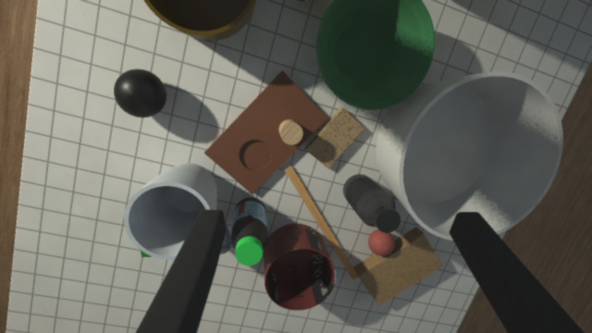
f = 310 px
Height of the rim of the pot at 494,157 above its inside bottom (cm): 9.4 centimetres
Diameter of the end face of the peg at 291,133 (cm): 2.8 centimetres
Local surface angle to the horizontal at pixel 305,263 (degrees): 0°
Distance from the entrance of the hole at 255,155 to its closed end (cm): 0.5 centimetres
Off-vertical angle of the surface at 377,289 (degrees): 90°
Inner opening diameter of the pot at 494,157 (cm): 20.0 centimetres
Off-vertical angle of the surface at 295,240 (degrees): 0°
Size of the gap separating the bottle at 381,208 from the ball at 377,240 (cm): 4.4 centimetres
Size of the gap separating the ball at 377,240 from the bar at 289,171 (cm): 4.0 centimetres
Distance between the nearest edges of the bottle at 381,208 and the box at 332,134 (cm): 3.7 centimetres
